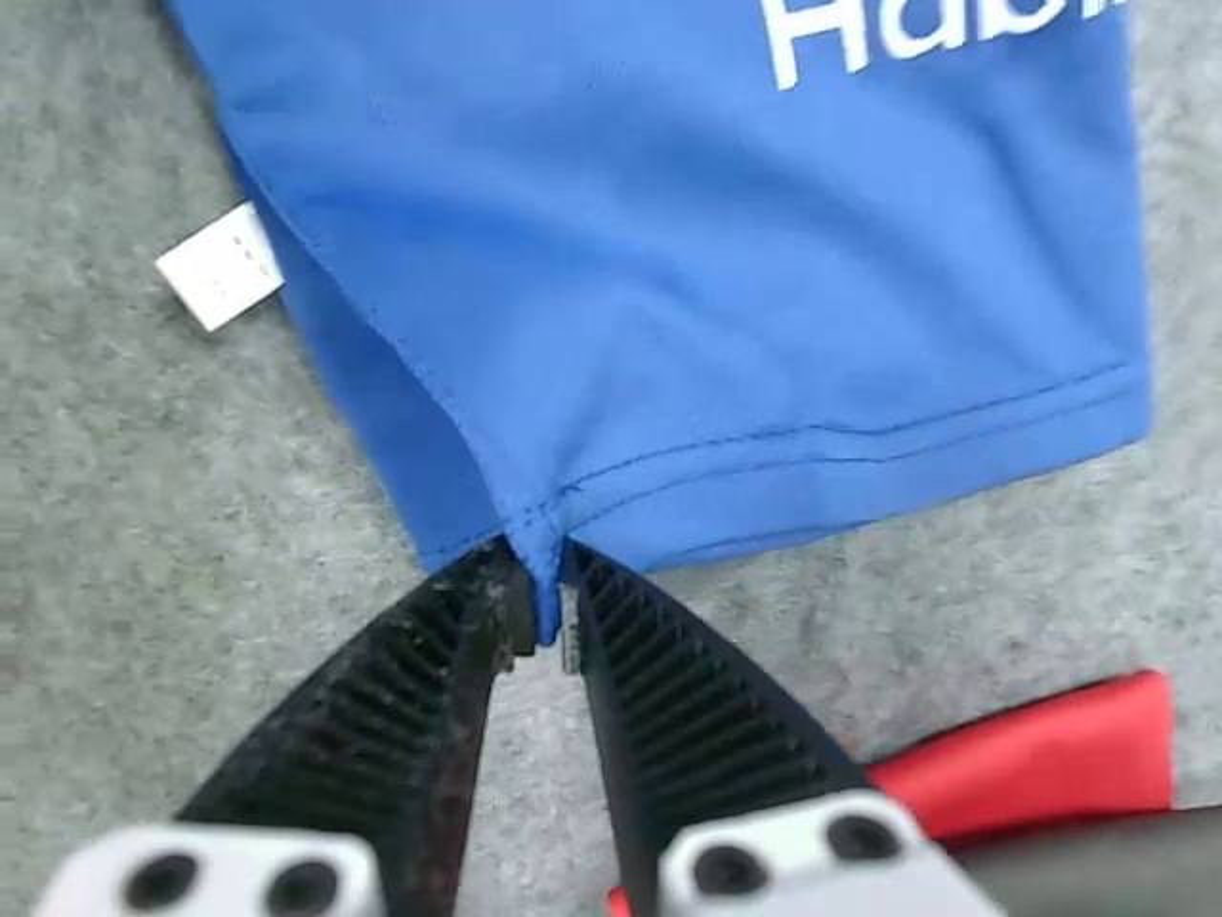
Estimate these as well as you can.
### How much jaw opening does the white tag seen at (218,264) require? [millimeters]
roughly 17mm

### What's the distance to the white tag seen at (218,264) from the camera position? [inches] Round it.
The depth is 6in.

